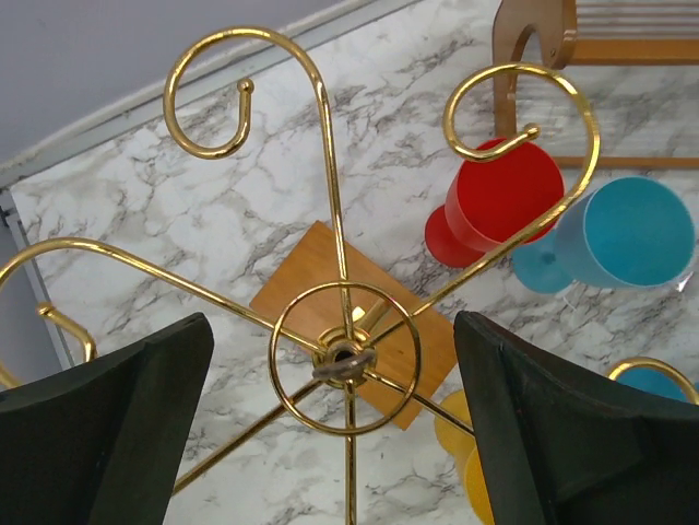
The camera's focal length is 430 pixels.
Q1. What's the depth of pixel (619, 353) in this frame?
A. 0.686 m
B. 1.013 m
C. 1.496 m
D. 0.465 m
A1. D.

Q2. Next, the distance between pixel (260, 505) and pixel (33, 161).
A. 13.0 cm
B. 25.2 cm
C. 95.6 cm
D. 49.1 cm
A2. D.

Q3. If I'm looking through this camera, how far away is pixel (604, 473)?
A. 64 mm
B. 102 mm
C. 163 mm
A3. A.

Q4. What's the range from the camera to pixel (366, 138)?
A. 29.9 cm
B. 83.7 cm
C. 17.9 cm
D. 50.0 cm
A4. D.

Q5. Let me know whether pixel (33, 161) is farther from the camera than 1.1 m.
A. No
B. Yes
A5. A.

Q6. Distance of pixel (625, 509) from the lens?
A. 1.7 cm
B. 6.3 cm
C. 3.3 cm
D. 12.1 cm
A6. B.

